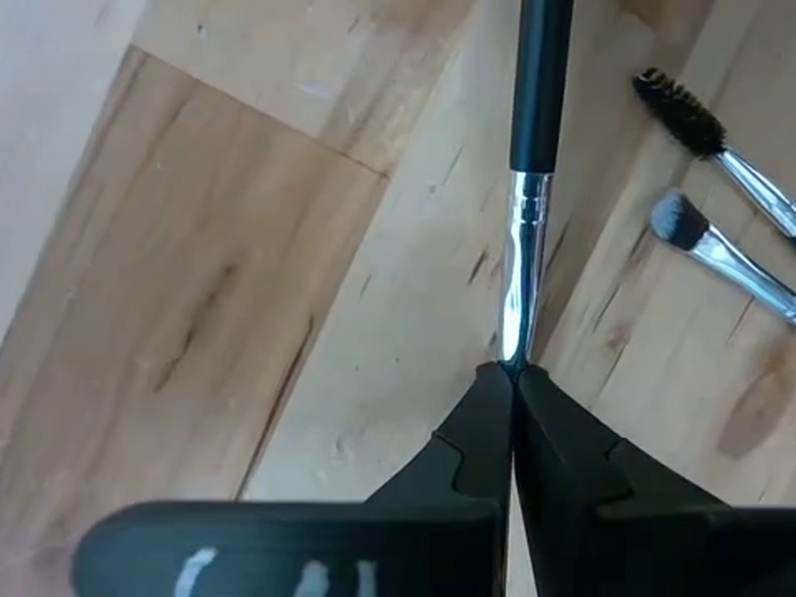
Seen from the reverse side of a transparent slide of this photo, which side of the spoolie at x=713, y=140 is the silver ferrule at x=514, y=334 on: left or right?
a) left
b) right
b) right
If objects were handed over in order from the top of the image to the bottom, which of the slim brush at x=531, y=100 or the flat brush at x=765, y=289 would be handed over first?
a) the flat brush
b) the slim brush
b) the slim brush
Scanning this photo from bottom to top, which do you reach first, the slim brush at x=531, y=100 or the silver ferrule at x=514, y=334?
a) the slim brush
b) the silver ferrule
b) the silver ferrule
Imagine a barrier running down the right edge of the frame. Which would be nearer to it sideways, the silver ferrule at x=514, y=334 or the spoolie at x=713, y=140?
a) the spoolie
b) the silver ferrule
a) the spoolie
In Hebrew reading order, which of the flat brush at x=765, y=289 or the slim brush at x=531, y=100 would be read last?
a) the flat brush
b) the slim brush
b) the slim brush
